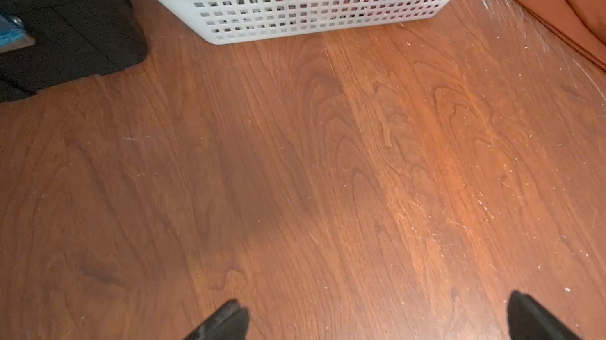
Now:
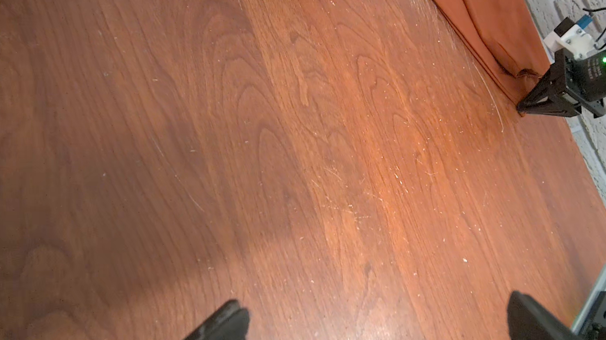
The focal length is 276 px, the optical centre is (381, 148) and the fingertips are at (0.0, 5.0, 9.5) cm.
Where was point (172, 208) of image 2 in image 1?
[298, 242]
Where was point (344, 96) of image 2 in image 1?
[423, 131]
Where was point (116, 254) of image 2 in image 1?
[269, 276]
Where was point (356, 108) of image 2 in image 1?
[435, 140]
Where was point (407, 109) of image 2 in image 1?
[490, 131]
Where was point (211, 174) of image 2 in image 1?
[322, 215]
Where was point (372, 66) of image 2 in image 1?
[449, 95]
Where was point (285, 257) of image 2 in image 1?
[379, 281]
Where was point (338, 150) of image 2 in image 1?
[420, 183]
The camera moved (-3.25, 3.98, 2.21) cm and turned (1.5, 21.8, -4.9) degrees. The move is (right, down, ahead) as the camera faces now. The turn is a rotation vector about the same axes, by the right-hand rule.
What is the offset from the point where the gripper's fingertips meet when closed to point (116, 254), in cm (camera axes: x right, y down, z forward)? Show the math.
Same point in image 1: (269, 276)
Lens distortion: small, but non-square pixels can throw off triangulation
Depth by eye ≈ 16.2 cm
Right of the camera ≈ -15.6 cm
Down from the camera ≈ 5.8 cm
Offset = (right, down, depth) − fingertips = (-15.6, 5.8, 16.2) − (0.0, 5.0, 9.5) = (-15.6, 0.8, 6.7) cm
Would the fingertips close on that exact spot? no
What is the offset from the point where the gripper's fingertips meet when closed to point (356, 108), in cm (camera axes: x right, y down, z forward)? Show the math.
Same point in image 1: (435, 140)
Lens distortion: small
Corrected for the turn = (435, 140) rotated by (-1.5, -21.8, 4.9) degrees = (329, 147)
Disparity in y = 147 − 108 = 39 px
Pixels from centre = 147 − 148 = -1 px
Depth = (focal length × move down − pixels from centre × move ahead) ÷ disparity = (276 × 3.98 − (-1) × 2.21) ÷ 39 = (1098.48 − (-2.21)) ÷ 39 = 1100.69 ÷ 39 = 28.2 cm
Right of the camera ≈ -2.6 cm
Down from the camera ≈ -3.9 cm
Offset = (right, down, depth) − fingertips = (-2.6, -3.9, 28.2) − (0.0, 5.0, 9.5) = (-2.6, -8.9, 18.7) cm
Would the fingertips close on that exact spot? no
